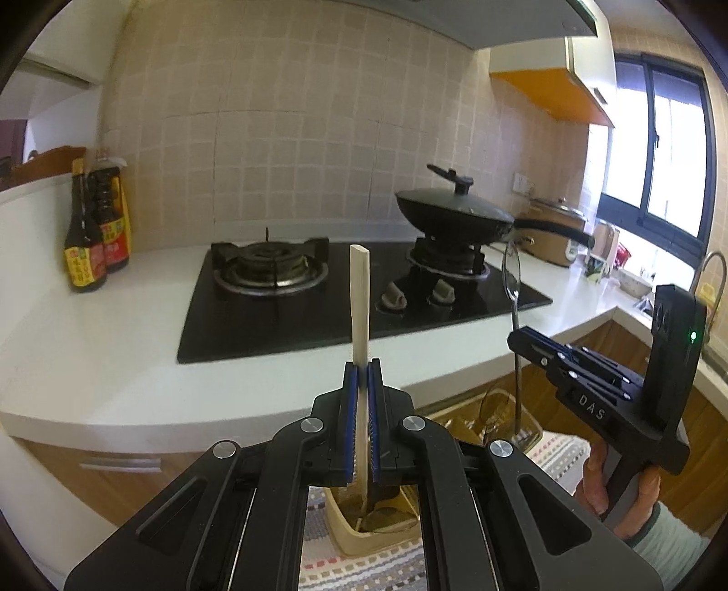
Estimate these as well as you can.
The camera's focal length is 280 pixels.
(1) I'm trying to figure out if the pale wooden chopstick seen at x=359, y=291 or the lidded black wok seen at x=455, y=213 is closer to the camera. Which?
Solution: The pale wooden chopstick
(2) I'm trying to figure out if the black gas hob seen at x=318, y=309 or the beige holder seen at x=364, y=538 is closer to the camera. Which?
Solution: The beige holder
(3) I'm trying to figure out if the surface at x=436, y=307 or the surface at x=530, y=171 is closer to the camera. Which?
Solution: The surface at x=436, y=307
